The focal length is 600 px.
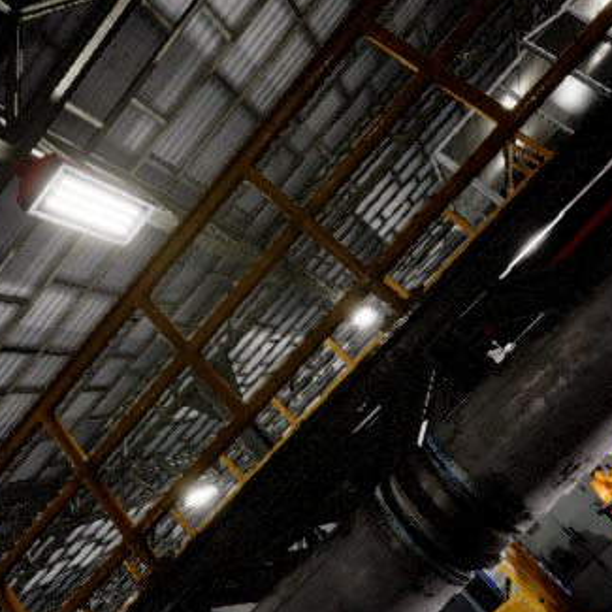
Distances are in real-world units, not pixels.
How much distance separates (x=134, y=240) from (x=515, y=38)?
11016 mm

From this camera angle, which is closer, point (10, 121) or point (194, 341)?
point (194, 341)

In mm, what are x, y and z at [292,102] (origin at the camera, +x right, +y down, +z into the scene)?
(-91, -1139, 3357)

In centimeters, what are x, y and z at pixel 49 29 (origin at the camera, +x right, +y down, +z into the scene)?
(-268, -289, 598)

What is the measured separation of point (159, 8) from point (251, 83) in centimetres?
227

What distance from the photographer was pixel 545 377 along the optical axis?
2281mm

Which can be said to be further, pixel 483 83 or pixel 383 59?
pixel 483 83

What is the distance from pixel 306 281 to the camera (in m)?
13.2

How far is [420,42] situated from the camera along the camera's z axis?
39.4 feet

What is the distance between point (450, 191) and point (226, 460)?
212 inches

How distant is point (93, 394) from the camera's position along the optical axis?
1222 centimetres

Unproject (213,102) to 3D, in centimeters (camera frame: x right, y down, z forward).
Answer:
(-139, -299, 869)

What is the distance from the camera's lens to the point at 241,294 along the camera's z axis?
10.9 feet

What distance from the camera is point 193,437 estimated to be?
19.0m

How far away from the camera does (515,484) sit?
89.3 inches

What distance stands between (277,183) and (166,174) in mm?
3160

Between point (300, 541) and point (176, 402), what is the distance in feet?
28.2

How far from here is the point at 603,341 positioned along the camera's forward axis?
2.23 m

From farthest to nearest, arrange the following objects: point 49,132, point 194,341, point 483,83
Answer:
point 483,83, point 49,132, point 194,341

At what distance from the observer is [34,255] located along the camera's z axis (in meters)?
8.10

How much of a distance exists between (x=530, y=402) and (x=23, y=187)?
194 inches

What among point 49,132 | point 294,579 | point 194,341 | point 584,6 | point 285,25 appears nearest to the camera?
point 294,579
